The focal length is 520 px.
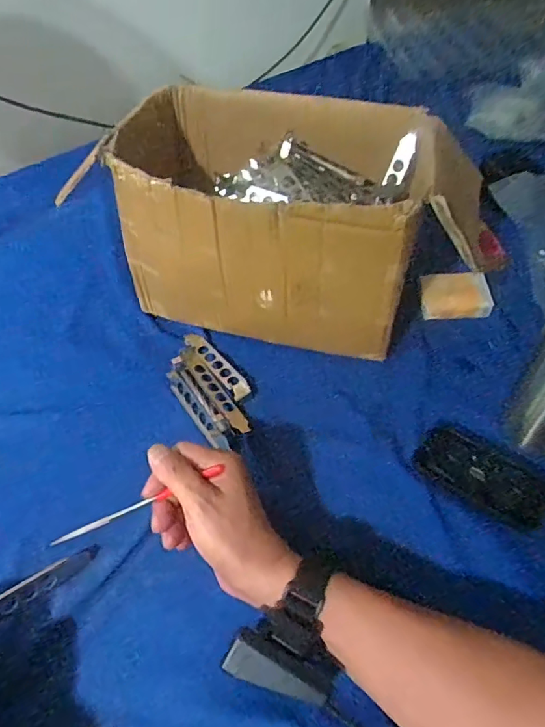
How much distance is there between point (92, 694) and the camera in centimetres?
37.3

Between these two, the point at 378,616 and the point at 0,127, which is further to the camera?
the point at 0,127

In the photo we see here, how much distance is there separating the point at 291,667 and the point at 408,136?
49.3 centimetres

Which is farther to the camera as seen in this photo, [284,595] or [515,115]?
[515,115]

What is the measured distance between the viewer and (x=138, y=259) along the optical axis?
0.542 m

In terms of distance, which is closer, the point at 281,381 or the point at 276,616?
the point at 276,616

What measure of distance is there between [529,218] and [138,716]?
2.231ft

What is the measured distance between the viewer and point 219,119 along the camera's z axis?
601mm

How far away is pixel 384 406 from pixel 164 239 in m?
0.269

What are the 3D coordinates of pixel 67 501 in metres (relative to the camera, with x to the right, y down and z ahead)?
(-0.190, 0.128, 0.481)

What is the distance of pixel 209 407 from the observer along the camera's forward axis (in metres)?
0.525

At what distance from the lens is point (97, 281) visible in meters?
0.663

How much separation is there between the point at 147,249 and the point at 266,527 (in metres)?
0.299

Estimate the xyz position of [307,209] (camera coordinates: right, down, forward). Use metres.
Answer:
(0.030, -0.129, 0.433)

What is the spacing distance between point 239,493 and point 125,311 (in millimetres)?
328

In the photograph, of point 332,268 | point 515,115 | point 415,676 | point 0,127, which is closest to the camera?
point 415,676

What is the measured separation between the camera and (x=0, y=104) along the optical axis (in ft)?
3.150

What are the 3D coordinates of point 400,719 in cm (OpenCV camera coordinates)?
(8.3, 23.1, 33.6)

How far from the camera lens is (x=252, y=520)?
0.373m

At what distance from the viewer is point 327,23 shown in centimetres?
132.0

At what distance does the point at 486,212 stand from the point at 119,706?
27.36 inches

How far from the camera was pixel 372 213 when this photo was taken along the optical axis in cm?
42.7

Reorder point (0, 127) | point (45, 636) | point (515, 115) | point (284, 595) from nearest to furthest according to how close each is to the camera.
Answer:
point (284, 595), point (45, 636), point (515, 115), point (0, 127)
